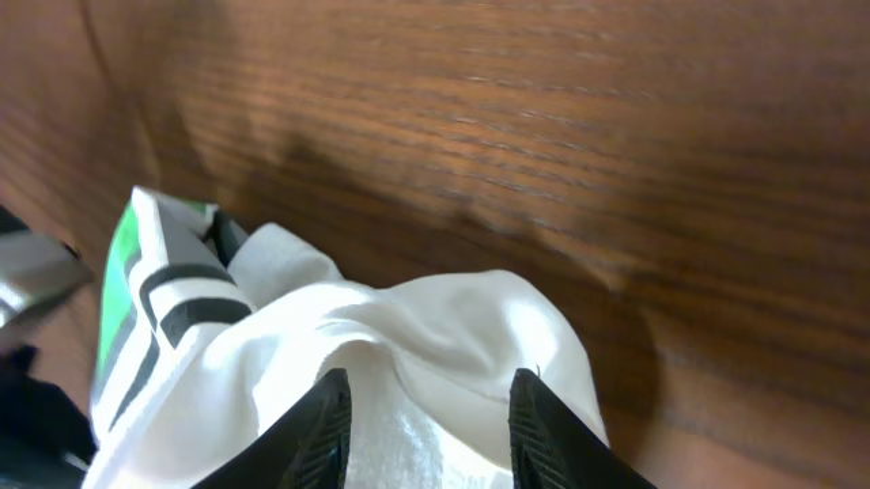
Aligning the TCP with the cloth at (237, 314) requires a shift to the left.
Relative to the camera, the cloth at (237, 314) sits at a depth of 11.9 cm.
